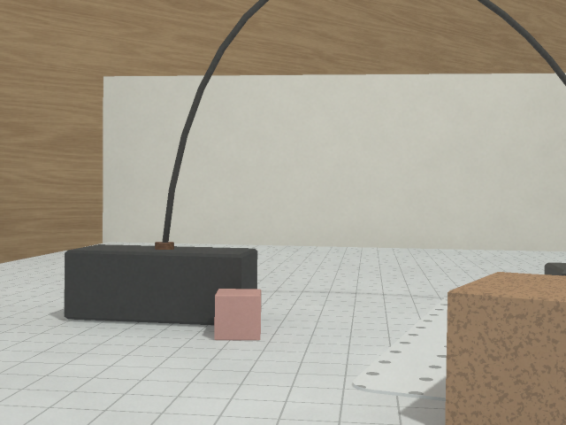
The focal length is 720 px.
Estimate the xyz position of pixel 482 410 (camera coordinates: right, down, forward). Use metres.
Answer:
(0.077, 0.076, 0.278)

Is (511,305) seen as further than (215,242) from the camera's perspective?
No

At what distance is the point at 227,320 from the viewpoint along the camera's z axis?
45.3 centimetres

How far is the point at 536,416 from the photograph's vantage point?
0.879ft

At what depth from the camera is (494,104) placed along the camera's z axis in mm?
1176

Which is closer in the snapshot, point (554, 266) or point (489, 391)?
point (489, 391)

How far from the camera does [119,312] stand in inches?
19.83

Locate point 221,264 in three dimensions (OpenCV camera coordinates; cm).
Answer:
(-4.2, 3.5, 49.1)

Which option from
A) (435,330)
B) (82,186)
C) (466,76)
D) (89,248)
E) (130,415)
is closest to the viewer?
(130,415)

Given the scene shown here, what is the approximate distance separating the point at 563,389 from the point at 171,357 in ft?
0.721

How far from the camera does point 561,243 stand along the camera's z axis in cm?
117.0

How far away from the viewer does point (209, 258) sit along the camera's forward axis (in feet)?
1.616

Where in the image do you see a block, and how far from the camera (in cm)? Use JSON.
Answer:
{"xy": [238, 314], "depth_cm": 45.3}

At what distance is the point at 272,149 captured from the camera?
4.007 feet

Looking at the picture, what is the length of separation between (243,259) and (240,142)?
2.456 feet

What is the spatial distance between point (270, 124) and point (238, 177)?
0.105 m

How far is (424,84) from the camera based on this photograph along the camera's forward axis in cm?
118.8

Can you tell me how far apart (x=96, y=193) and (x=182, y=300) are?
89.32 inches
